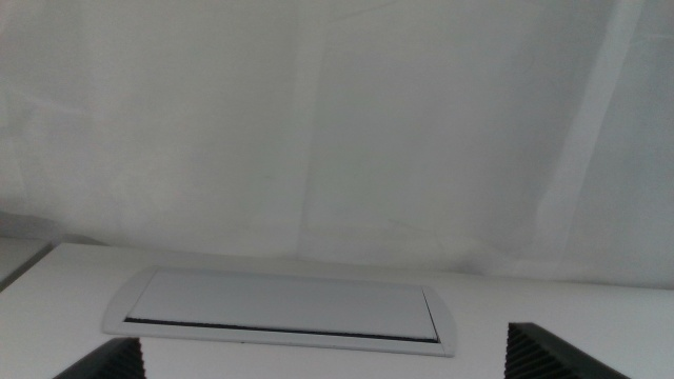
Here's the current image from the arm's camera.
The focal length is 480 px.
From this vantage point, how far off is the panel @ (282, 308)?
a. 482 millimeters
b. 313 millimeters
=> a
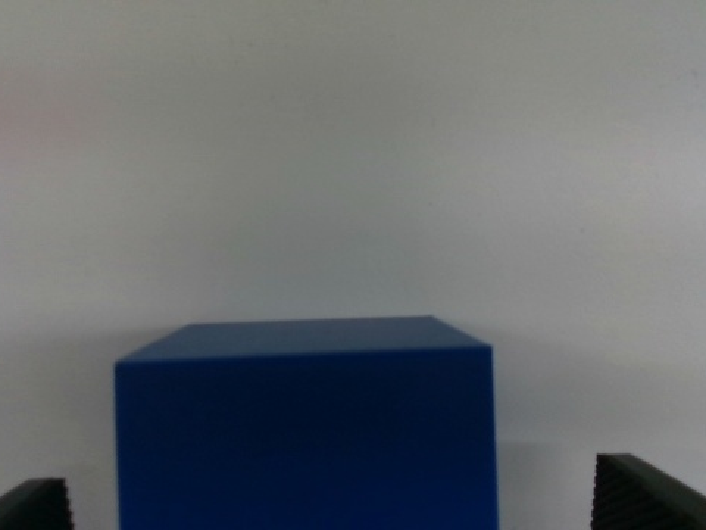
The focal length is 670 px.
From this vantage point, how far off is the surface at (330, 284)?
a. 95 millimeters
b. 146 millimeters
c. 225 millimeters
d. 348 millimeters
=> b
